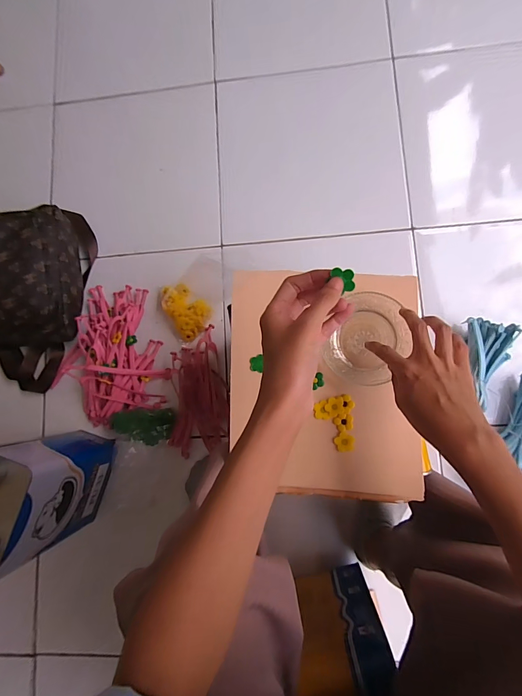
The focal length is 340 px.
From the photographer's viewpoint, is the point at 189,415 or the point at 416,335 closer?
the point at 416,335

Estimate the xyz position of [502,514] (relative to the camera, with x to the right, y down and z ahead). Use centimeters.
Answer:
(18.5, 12.8, 26.3)

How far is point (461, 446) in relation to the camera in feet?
0.953

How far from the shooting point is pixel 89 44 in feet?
2.808

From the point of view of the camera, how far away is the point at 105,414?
67.1 cm

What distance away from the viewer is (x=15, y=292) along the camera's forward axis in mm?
606

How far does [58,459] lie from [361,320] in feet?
1.616

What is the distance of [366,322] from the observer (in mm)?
436

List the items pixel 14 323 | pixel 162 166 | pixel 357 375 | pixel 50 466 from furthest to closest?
1. pixel 162 166
2. pixel 14 323
3. pixel 50 466
4. pixel 357 375

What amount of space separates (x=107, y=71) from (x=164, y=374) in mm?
799

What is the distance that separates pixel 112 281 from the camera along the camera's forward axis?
728 mm

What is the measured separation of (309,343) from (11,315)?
610 millimetres

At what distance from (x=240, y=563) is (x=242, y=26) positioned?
3.676 feet

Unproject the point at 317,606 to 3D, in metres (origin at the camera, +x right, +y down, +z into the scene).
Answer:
(0.083, 0.380, 0.506)

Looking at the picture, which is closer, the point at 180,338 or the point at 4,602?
the point at 180,338

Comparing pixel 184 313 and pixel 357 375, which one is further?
pixel 184 313

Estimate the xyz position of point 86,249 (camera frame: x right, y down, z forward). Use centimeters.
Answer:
(-37.1, -20.9, 73.2)

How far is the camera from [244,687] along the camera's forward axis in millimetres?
282

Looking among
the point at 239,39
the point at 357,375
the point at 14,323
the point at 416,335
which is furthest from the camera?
the point at 239,39

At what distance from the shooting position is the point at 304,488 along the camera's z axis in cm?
42.6

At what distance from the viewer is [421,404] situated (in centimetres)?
32.3

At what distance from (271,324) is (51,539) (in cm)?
54.7

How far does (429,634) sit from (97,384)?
24.68 inches
